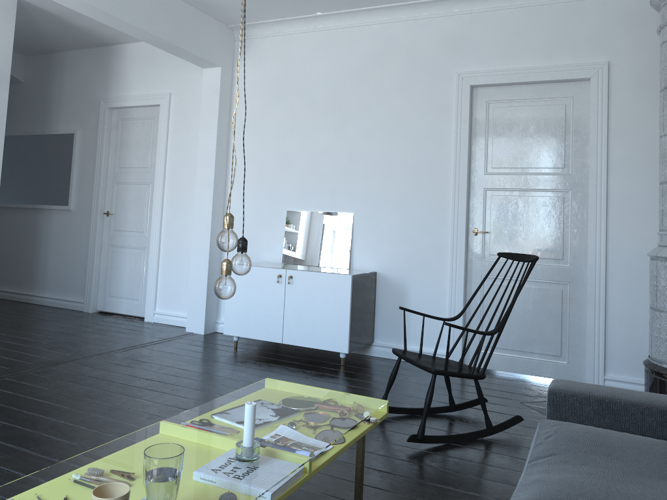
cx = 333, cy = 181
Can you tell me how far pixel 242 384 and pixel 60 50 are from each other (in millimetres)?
5128

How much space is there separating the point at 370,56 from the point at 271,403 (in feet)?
15.0

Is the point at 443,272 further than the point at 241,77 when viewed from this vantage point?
No

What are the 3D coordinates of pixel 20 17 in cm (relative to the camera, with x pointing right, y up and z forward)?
(-324, 170, 594)

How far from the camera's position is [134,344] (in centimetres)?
497

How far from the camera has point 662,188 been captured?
3796mm

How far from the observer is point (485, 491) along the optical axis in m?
2.49

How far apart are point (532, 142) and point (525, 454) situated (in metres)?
2.49

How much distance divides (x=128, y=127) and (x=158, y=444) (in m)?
5.62

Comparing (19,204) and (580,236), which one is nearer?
(580,236)

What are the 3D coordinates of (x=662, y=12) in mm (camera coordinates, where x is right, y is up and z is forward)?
(2232, 1150, 3889)

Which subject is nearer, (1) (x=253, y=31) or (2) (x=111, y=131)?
(1) (x=253, y=31)

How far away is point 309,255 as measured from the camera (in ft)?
17.4

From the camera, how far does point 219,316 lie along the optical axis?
18.8 ft

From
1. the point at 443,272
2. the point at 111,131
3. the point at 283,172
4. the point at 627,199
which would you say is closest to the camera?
the point at 627,199

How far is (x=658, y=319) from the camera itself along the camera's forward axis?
12.0ft

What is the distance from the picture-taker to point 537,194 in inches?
181

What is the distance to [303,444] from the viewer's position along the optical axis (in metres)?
8.27

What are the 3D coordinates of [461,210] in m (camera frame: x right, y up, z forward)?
(1.06, -0.24, 4.76)

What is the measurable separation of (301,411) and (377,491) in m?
5.56

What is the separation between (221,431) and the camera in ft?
24.1

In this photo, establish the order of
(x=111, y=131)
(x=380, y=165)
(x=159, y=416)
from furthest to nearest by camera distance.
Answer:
(x=111, y=131), (x=380, y=165), (x=159, y=416)

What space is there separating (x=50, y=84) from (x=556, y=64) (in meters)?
5.90
